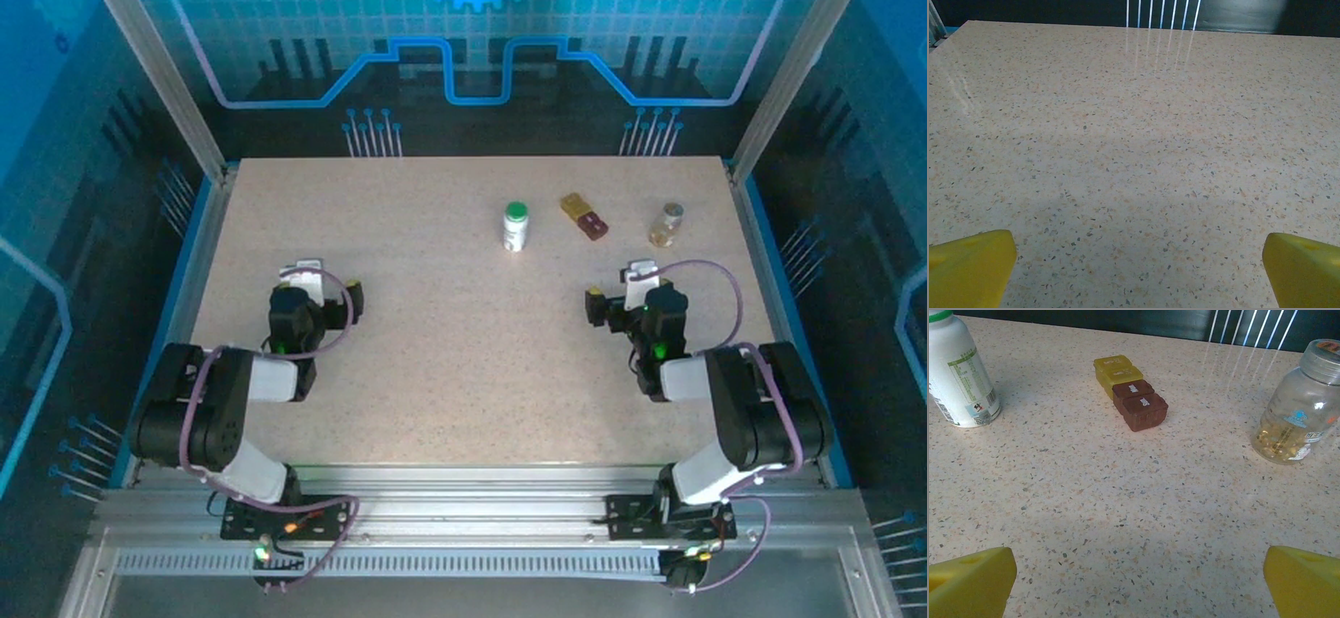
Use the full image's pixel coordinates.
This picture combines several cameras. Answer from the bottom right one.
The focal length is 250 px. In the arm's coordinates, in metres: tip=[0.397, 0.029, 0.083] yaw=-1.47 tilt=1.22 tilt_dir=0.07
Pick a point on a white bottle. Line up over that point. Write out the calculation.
White bottle: pixel (961, 380)
Spot straight below the gripper: (1130, 611)
Offset right in the image ≈ -0.147 m
Offset up in the image ≈ 0.157 m
Image right, in the arm's axes = (cos(yaw), sin(yaw)) = (cos(-1.47), sin(-1.47)) = (0.101, -0.995)
Image up, in the arm's axes = (-sin(yaw), cos(yaw)) = (0.995, 0.101)
Move = offset right × image right + offset up × image up = -0.147 × (0.101, -0.995) + 0.157 × (0.995, 0.101) = (0.141, 0.162) m
Goal = tip + move = (0.397, 0.029) + (0.141, 0.162) = (0.538, 0.191) m
Distance to move = √(0.141² + 0.162²) = 0.215 m
Lined up already (within 0.02 m)? 0.215 ≥ 0.02, so no
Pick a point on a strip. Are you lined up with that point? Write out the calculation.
Strip: pixel (1129, 391)
Spot straight below the gripper: (1130, 611)
Offset right in the image ≈ -0.005 m
Offset up in the image ≈ 0.192 m
Image right, in the arm's axes = (cos(yaw), sin(yaw)) = (cos(-1.47), sin(-1.47)) = (0.101, -0.995)
Image up, in the arm's axes = (-sin(yaw), cos(yaw)) = (0.995, 0.101)
Move = offset right × image right + offset up × image up = -0.005 × (0.101, -0.995) + 0.192 × (0.995, 0.101) = (0.191, 0.024) m
Goal = tip + move = (0.397, 0.029) + (0.191, 0.024) = (0.588, 0.053) m
Distance to move = √(0.191² + 0.024²) = 0.193 m
Lined up (within 0.02 m)? 0.193 ≥ 0.02, so no
